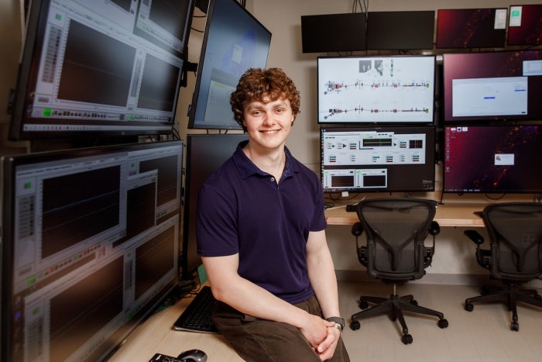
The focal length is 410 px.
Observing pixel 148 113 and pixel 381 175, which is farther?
pixel 381 175

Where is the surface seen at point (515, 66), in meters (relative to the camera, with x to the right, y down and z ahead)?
(1.91, -0.90, 3.18)

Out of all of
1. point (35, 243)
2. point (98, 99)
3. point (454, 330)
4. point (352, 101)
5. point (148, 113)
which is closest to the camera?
point (35, 243)

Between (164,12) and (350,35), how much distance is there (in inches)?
86.9

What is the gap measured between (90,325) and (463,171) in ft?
10.0

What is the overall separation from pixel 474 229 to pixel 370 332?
1.53 meters

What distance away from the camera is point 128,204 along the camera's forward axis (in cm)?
113

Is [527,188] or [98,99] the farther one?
[527,188]

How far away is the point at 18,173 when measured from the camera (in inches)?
28.5

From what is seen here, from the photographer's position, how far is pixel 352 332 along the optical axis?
2852 mm

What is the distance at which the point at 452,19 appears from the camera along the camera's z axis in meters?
3.21

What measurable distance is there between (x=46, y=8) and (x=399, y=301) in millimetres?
2858

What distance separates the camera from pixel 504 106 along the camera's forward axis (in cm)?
323

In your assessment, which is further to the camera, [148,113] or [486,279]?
[486,279]

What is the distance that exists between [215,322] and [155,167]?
514 millimetres

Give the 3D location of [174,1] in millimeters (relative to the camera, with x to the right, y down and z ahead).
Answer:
(-339, -628, 1427)

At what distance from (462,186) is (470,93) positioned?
2.45ft

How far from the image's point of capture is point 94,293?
1.00 meters

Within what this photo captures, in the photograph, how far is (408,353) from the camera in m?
2.58

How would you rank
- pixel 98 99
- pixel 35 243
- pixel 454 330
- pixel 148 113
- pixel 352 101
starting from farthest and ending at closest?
pixel 352 101, pixel 454 330, pixel 148 113, pixel 98 99, pixel 35 243

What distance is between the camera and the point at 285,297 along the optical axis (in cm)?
134

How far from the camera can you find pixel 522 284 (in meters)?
3.54

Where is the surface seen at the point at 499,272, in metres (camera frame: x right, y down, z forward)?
(1.64, 0.66, 2.92)
